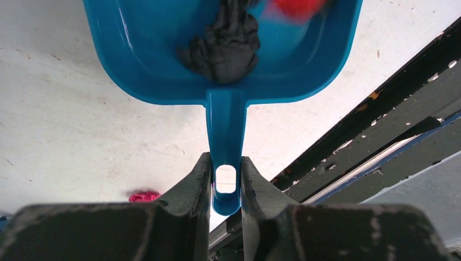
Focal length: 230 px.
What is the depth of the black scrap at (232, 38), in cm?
11.5
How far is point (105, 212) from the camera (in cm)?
3.3
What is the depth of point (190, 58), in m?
0.123
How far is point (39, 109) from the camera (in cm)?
18.0
